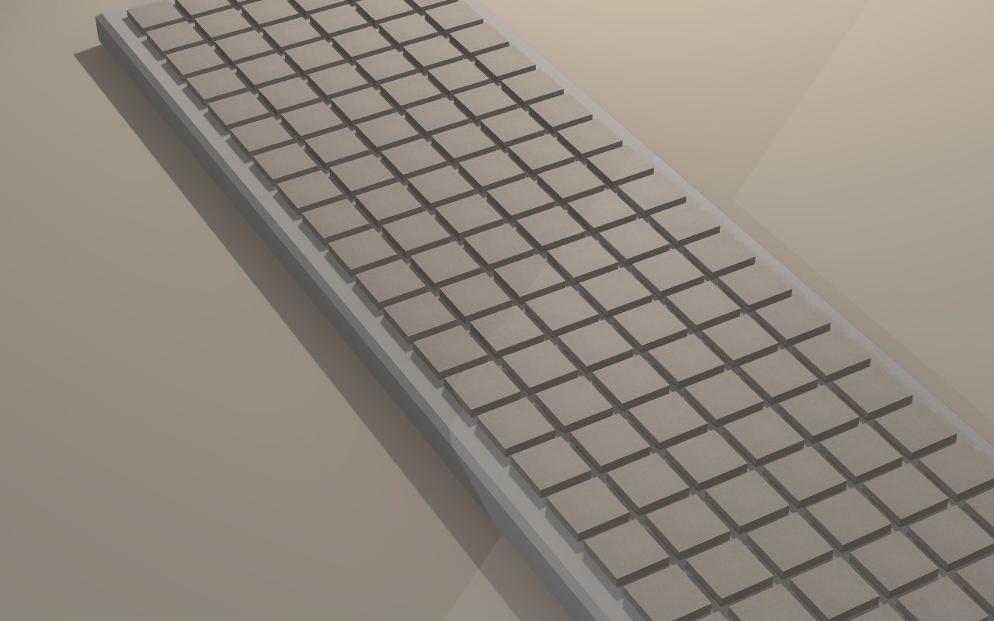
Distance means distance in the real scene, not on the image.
The estimated distance from the spot at 293,108 to the spot at 473,212 is 9.0 cm.
Of the spot at 927,376 and the spot at 251,74, the more remote from the camera is the spot at 251,74.
The distance between the lens and the spot at 111,383 is 59.1 cm.
The estimated depth of the spot at 293,108 from the camera is 68.2 cm.
The z-distance from the camera to the spot at 991,240 is 64.5 cm.
The spot at 175,265 is at a depth of 63.8 cm.
Looking through the camera, the spot at 473,212 is about 63.0 cm away.
